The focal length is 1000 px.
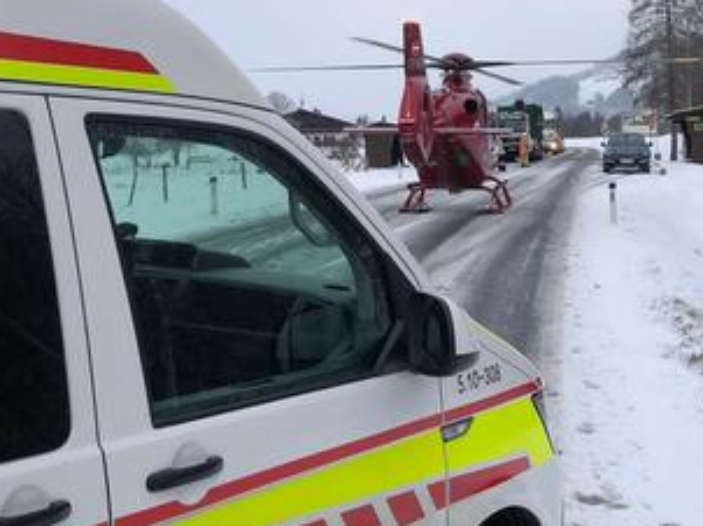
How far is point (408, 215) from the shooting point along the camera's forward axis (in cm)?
2280

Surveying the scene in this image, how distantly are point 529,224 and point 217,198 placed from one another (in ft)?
61.0

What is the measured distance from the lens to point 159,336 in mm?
2251

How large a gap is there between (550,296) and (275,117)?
10120 millimetres

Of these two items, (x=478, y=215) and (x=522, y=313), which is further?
(x=478, y=215)

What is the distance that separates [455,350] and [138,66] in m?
1.13

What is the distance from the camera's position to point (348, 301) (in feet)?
9.25

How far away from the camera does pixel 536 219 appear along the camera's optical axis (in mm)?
21791

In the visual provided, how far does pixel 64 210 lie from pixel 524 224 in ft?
63.2

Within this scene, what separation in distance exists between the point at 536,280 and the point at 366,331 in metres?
11.0

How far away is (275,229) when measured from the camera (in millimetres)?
2786

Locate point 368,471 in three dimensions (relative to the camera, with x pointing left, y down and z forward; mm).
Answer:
(-49, 530, 2643)

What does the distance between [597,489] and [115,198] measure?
4.44 m

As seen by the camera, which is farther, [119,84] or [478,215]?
[478,215]

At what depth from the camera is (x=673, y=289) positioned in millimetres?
13138

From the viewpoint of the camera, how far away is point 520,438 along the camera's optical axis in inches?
131

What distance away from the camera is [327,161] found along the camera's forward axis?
2.72 m

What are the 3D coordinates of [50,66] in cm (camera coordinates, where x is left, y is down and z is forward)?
(60, -40, 206)

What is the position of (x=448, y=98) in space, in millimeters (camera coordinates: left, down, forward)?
(-2277, -3872, 23378)

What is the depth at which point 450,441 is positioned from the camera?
2956mm

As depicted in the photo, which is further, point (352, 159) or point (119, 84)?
point (352, 159)

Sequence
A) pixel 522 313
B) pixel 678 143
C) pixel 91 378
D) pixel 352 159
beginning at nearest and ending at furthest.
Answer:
1. pixel 91 378
2. pixel 522 313
3. pixel 352 159
4. pixel 678 143

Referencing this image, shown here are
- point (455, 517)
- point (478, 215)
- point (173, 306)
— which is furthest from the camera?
point (478, 215)
